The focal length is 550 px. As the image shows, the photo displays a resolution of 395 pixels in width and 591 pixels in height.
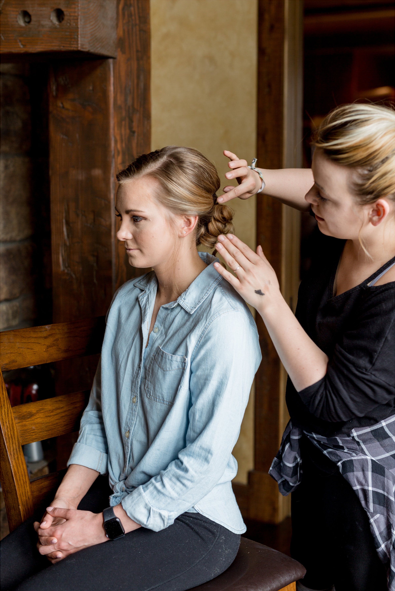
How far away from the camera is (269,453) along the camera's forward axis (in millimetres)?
2507

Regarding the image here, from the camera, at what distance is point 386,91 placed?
6.13 meters

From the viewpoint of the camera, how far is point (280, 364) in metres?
2.41

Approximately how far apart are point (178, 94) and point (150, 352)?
160 cm

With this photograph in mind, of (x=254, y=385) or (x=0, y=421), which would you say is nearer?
(x=0, y=421)

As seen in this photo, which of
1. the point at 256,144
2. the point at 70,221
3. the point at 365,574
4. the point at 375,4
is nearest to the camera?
the point at 365,574

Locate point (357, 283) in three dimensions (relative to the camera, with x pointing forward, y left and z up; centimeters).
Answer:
(108, -32, 2)

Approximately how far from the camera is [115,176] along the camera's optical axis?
5.35ft

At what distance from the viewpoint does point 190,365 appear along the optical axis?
3.83 feet

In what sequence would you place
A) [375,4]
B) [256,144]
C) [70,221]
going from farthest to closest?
[375,4] > [256,144] > [70,221]

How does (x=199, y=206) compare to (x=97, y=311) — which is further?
(x=97, y=311)

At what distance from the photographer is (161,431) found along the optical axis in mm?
1173

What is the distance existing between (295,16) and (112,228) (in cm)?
138

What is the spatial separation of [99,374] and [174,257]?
0.38 metres

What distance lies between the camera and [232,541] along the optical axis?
1.18m

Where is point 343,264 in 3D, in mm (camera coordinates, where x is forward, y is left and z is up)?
(1175, -313, 68)

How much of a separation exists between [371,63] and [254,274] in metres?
6.06

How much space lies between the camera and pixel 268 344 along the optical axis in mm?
2445

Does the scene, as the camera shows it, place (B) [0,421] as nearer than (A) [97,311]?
Yes

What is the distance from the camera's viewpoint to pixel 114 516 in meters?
1.11

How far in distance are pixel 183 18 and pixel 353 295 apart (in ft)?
6.07

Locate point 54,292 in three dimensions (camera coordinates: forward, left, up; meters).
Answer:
(1.84, 0.48, 0.01)

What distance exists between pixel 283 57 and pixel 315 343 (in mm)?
1629
